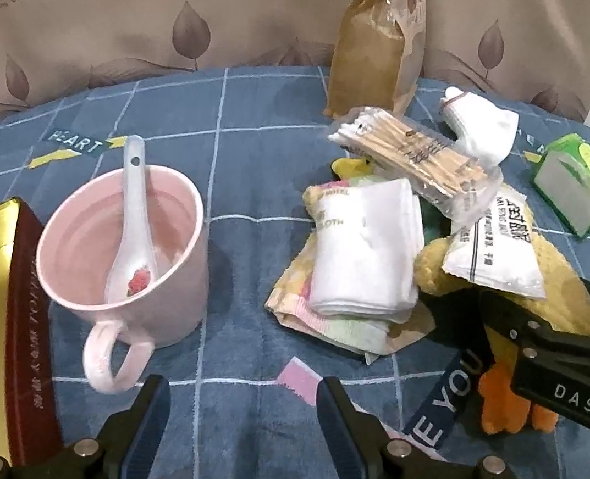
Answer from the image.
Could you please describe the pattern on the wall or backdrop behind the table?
It has a pattern of dark leaf shapes on a brownish background.
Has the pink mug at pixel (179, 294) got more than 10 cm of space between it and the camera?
yes
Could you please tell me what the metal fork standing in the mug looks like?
The utensil in the mug is actually a pale spoon, not a metal fork.
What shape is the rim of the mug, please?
Round
